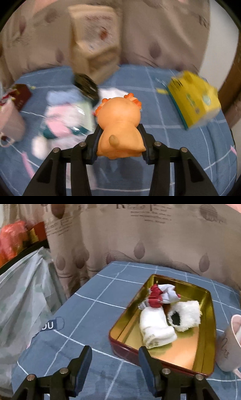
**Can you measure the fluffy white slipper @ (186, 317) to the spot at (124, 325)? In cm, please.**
approx 12.8 cm

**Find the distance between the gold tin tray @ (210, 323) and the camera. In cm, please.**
I'd estimate 19.2 cm.

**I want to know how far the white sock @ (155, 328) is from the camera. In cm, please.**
Looks like 19.0 cm.

